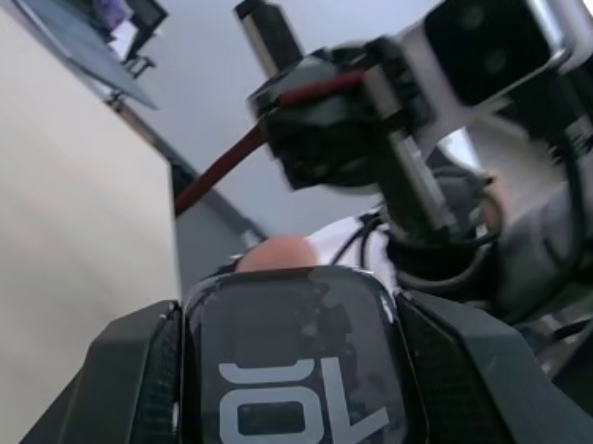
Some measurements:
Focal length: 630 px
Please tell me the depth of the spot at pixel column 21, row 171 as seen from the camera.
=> Maybe 38.9 cm.
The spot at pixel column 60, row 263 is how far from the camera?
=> That's 34.2 cm.
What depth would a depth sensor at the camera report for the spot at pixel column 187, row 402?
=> Approximately 8.3 cm.
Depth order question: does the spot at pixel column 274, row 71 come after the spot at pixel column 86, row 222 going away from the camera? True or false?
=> False
